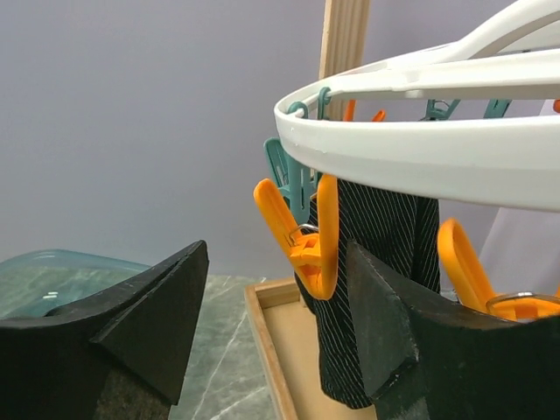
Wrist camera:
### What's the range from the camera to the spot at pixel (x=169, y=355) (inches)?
4.1 in or so.

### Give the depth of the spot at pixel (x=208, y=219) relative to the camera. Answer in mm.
Looks like 610 mm.

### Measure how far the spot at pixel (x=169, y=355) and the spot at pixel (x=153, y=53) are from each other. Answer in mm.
Around 478 mm, point to point.

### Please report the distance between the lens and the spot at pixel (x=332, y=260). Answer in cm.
Around 13.8 cm.

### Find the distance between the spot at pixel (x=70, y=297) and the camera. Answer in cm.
It's about 60.8 cm away.

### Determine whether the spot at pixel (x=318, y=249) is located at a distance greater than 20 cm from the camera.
Nope

